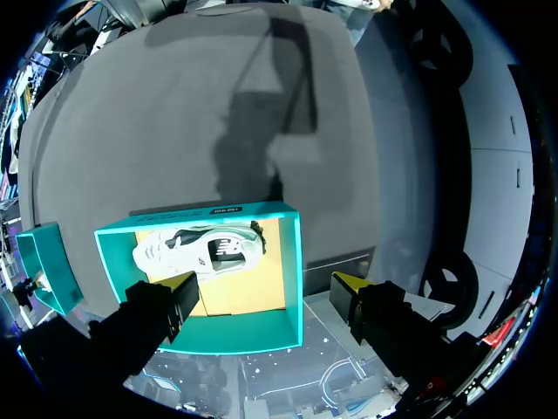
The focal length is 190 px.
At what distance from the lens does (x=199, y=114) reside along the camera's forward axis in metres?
0.343

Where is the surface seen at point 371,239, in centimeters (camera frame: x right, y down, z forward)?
(27.7, 8.6, 46.2)

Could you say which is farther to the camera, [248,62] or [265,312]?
[265,312]

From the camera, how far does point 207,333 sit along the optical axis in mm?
351

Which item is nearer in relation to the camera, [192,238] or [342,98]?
[192,238]

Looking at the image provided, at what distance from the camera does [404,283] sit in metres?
1.417

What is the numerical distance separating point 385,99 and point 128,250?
1773mm

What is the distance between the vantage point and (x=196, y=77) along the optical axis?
323mm

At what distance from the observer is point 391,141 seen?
3.778 ft

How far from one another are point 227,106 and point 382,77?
1565 mm

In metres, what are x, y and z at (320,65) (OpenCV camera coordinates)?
(0.122, -0.370, 0.357)

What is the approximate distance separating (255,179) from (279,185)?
0.052m

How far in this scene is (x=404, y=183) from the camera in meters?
1.217

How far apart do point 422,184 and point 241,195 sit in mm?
1677

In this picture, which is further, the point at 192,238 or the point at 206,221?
the point at 192,238

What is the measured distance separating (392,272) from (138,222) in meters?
1.772

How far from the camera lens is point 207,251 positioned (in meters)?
0.287

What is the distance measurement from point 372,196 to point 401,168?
1.113 m

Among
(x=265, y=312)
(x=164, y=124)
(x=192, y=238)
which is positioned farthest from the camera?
(x=265, y=312)

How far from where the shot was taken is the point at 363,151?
0.414 meters

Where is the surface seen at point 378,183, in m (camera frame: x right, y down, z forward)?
(0.285, -0.068, 0.437)

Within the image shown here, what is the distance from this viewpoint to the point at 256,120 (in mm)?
365

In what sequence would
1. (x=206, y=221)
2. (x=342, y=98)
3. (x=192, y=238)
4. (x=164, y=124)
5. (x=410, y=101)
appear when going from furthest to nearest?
(x=410, y=101), (x=342, y=98), (x=164, y=124), (x=192, y=238), (x=206, y=221)
